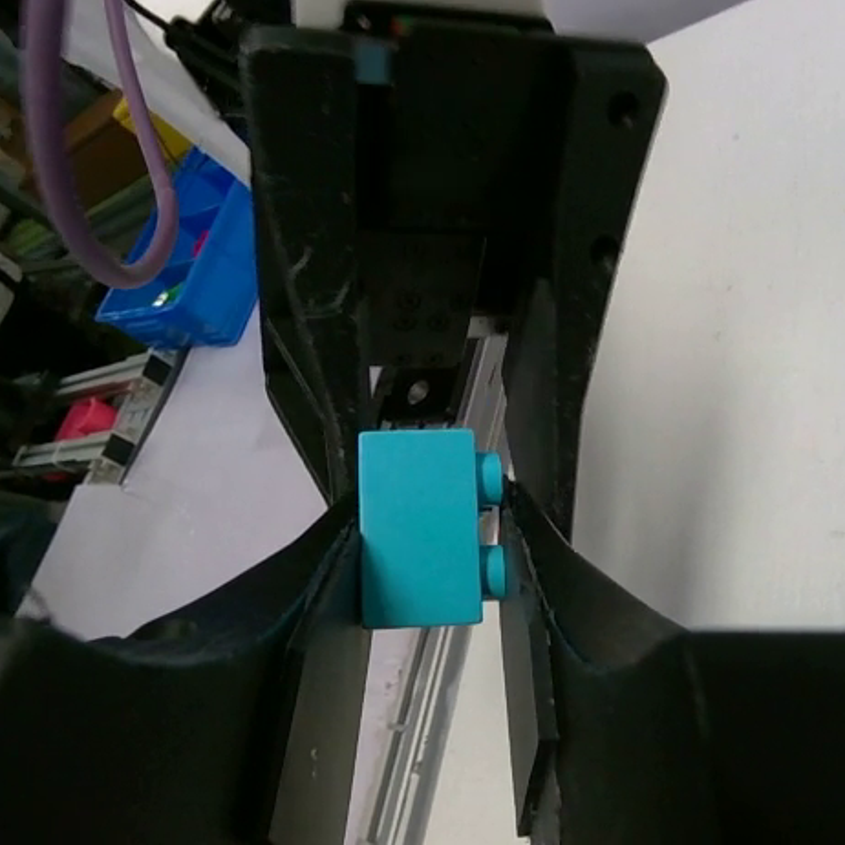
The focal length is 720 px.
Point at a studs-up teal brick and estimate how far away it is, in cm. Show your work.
Location: (425, 480)
Opposite edges: (428, 431), (435, 625)
Size in the image = √((435 − 428)² + (625 − 431)²) = 194 px
True size ≈ 3.2 cm
Depth = focal length × true size / size in the image = 720 × 3.2 / 194 = 11.9 cm
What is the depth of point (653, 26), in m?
0.648
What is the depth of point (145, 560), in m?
0.706
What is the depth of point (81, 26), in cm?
39.7
